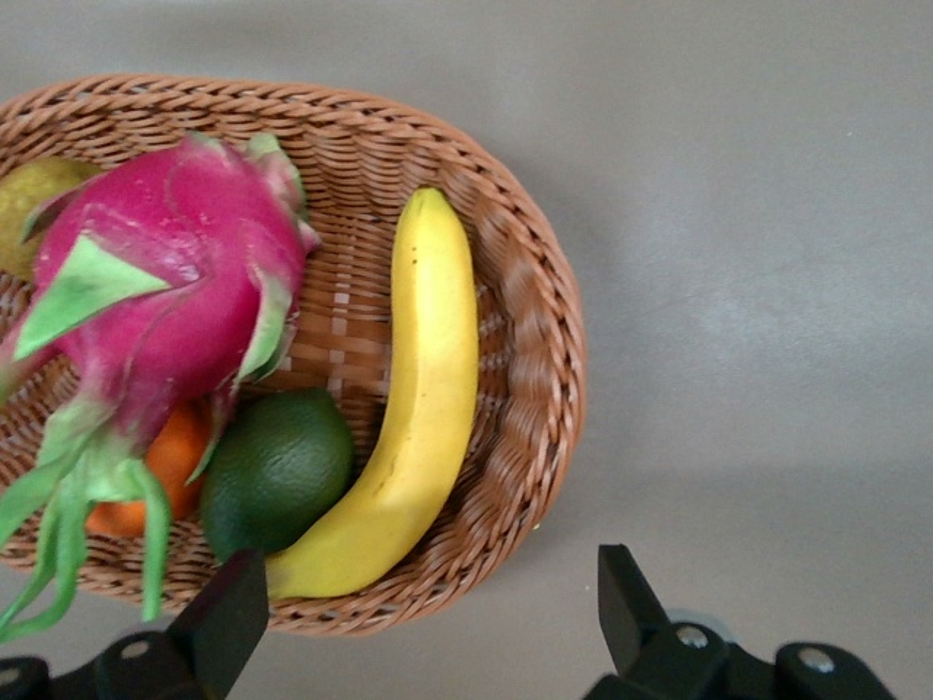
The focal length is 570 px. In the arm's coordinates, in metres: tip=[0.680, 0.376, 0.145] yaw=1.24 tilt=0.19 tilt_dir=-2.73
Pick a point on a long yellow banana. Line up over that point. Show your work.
Long yellow banana: at (387, 511)
Spot straight below the gripper: (473, 484)
Error right in the image ~ -0.035 m
Error up in the image ~ -0.007 m
Image right, in the arm's axes = (cos(yaw), sin(yaw)) = (cos(1.24), sin(1.24)) = (0.325, 0.946)
Image up, in the arm's axes = (-sin(yaw), cos(yaw)) = (-0.946, 0.325)
Move = error right * image right + error up * image up = -0.035 * (0.325, 0.946) + (-0.007) * (-0.946, 0.325) = (-0.005, -0.035) m
Goal = tip + move = (0.680, 0.376) + (-0.005, -0.035) = (0.675, 0.341) m
Distance to move = sqrt((-0.005)**2 + (-0.035)**2) = 0.035 m
Lined up before moving (within 0.02 m)? 0.035 >= 0.02, so no
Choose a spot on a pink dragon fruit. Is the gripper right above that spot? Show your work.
Pink dragon fruit: at (169, 263)
Spot straight below the gripper: (473, 484)
Error right in the image ~ -0.110 m
Error up in the image ~ 0.098 m
Image right, in the arm's axes = (cos(yaw), sin(yaw)) = (cos(1.24), sin(1.24)) = (0.325, 0.946)
Image up, in the arm's axes = (-sin(yaw), cos(yaw)) = (-0.946, 0.325)
Move = error right * image right + error up * image up = -0.110 * (0.325, 0.946) + 0.098 * (-0.946, 0.325) = (-0.128, -0.072) m
Goal = tip + move = (0.680, 0.376) + (-0.128, -0.072) = (0.552, 0.304) m
Distance to move = sqrt((-0.128)**2 + (-0.072)**2) = 0.147 m
Lined up (within 0.02 m)? 0.147 >= 0.02, so no
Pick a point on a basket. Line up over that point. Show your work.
Basket: at (365, 149)
Spot straight below the gripper: (473, 484)
Error right in the image ~ -0.047 m
Error up in the image ~ 0.158 m
Image right, in the arm's axes = (cos(yaw), sin(yaw)) = (cos(1.24), sin(1.24)) = (0.325, 0.946)
Image up, in the arm's axes = (-sin(yaw), cos(yaw)) = (-0.946, 0.325)
Move = error right * image right + error up * image up = -0.047 * (0.325, 0.946) + 0.158 * (-0.946, 0.325) = (-0.165, 0.007) m
Goal = tip + move = (0.680, 0.376) + (-0.165, 0.007) = (0.515, 0.383) m
Distance to move = sqrt((-0.165)**2 + 0.007**2) = 0.165 m
Lined up before moving (within 0.02 m)? 0.165 >= 0.02, so no
